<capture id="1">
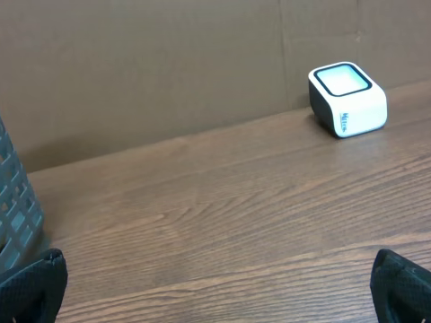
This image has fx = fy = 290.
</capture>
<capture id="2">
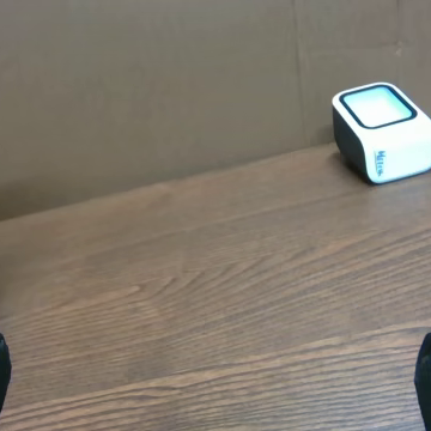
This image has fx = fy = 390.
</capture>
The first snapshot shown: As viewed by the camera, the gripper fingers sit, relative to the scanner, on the left.
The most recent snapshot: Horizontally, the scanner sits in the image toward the right.
